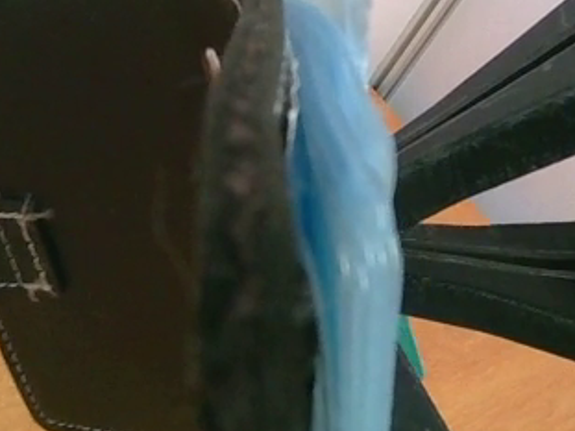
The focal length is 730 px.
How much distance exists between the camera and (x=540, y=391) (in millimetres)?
661

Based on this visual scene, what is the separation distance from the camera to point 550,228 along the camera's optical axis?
0.465ft

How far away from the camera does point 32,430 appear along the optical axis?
1.342ft

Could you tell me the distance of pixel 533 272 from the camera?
0.425 feet

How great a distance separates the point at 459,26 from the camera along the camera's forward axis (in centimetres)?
89.8

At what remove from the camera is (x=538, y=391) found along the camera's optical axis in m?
0.660

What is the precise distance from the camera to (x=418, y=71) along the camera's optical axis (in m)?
0.950

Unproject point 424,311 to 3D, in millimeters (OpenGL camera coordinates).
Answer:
(24, -17, -130)

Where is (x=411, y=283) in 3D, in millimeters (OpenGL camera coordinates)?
(22, -12, -128)

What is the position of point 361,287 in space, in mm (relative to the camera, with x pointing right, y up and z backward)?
(7, -7, -70)

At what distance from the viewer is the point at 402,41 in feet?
3.093

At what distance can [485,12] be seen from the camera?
2.855ft
